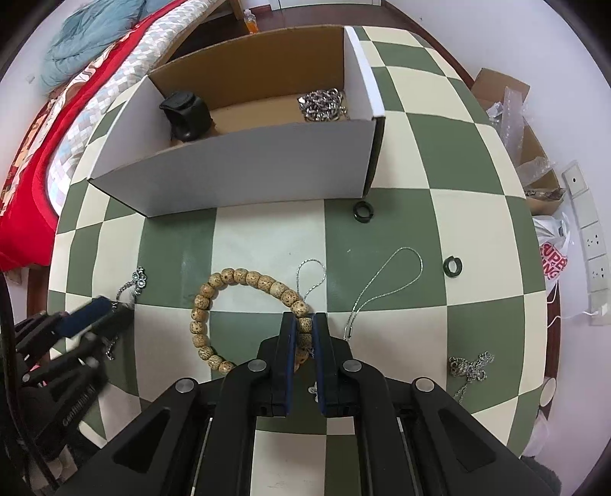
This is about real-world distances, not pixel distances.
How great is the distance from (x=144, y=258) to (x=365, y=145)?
0.589 ft

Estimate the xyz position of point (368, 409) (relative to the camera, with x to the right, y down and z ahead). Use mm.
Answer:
(18, 42, 54)

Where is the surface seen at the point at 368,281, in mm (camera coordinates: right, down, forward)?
(39, 13, 137)

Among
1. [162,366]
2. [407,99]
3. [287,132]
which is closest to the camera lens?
[287,132]

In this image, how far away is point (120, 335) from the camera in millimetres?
150

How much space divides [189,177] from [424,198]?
0.501 feet

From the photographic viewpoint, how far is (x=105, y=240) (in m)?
0.174

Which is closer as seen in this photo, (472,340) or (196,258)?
(472,340)

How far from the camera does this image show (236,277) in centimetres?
14.2

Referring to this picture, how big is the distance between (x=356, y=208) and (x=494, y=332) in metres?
0.132

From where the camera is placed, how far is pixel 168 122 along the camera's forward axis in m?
0.173

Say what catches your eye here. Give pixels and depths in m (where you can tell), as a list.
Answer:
- silver pendant chain [468, 368]
- checkered table [477, 244]: 0.132 m
- wooden bead bracelet [214, 290]
- black watch [185, 113]: 0.130 m
- white cardboard box [244, 172]: 0.121 m

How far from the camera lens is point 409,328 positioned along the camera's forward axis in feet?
0.418

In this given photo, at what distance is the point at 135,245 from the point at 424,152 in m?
0.250

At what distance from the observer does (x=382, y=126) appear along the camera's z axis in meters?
0.084

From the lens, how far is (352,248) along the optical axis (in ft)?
0.467

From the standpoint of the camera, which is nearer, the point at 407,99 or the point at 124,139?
the point at 124,139

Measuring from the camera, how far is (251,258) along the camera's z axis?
0.149 metres
